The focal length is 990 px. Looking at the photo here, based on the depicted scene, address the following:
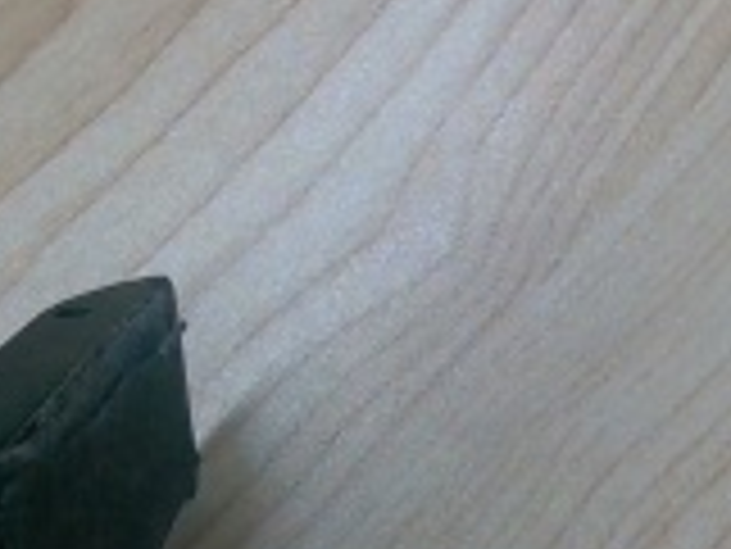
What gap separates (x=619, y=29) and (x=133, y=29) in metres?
0.063

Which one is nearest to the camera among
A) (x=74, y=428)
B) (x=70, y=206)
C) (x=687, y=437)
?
(x=74, y=428)

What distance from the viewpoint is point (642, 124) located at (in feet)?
0.396

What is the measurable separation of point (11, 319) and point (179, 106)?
1.31 inches

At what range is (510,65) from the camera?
0.127 meters

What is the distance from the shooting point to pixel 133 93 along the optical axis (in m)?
0.130

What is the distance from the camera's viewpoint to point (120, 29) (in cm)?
13.6

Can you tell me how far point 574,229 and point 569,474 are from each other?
3.0cm

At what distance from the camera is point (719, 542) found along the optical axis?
0.094 m

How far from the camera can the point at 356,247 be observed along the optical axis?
4.56 inches

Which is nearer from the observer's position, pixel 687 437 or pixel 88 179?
pixel 687 437

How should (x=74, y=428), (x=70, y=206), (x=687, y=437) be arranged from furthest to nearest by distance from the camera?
(x=70, y=206)
(x=687, y=437)
(x=74, y=428)

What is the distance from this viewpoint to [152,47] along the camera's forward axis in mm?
134

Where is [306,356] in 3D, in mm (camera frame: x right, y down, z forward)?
(-6, 9, 109)

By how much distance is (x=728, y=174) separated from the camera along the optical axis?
0.116 metres

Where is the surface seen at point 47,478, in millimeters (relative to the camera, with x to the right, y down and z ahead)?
(-21, 14, 69)

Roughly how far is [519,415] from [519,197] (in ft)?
0.091

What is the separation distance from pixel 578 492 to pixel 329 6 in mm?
73

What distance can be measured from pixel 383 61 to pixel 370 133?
12 mm

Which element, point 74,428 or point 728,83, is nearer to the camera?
point 74,428

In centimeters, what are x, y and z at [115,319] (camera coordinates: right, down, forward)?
(-2.0, 0.4, 8.5)

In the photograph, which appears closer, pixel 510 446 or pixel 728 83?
pixel 510 446

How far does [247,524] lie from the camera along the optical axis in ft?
0.331
